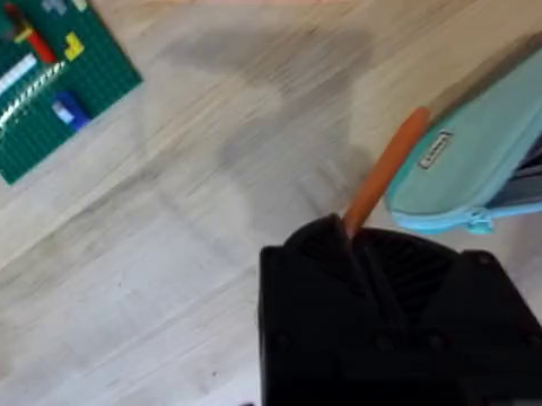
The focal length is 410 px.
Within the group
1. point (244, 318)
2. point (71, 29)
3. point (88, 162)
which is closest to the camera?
point (71, 29)

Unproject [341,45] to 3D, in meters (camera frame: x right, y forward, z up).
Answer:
(0.060, 0.355, 0.134)

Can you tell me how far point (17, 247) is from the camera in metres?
0.39

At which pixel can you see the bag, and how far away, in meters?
(516,135), 0.278 meters

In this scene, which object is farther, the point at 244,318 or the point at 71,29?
the point at 244,318

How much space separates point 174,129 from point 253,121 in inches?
2.83

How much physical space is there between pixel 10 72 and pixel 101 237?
0.16m

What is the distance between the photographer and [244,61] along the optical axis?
14.03 inches

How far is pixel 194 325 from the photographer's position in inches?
16.15

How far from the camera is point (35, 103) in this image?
0.36 meters

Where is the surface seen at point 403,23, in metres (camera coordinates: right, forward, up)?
(0.111, 0.351, 0.151)

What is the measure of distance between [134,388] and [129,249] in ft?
0.50

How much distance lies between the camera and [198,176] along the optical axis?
379 millimetres

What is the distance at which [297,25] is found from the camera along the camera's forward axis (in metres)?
0.35

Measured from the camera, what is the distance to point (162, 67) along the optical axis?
35.7 cm

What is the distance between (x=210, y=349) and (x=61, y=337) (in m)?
0.15

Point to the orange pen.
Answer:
(388, 168)

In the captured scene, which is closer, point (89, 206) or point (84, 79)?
point (84, 79)

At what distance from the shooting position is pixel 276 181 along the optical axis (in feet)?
1.25
